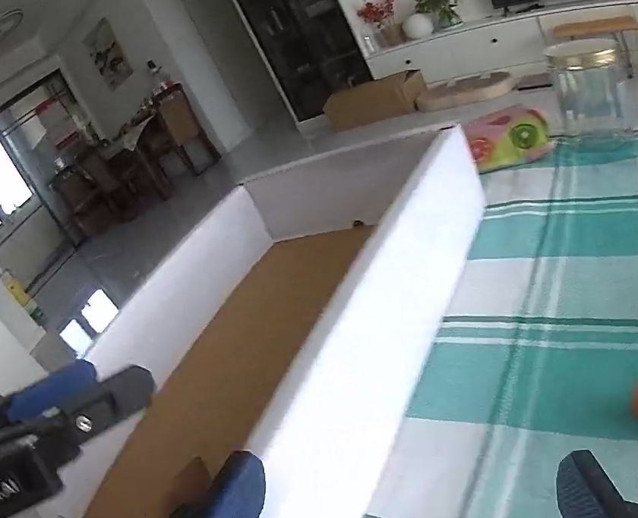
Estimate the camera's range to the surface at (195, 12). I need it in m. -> Looks like 4.052 meters.
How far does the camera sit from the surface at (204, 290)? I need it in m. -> Around 0.506 meters.
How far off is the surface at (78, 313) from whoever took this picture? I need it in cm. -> Somewhere near 307.4 centimeters.
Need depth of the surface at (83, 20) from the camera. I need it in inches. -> Roughly 164.8 inches from the viewpoint.
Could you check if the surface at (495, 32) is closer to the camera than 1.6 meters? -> No
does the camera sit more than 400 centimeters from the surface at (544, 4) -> No
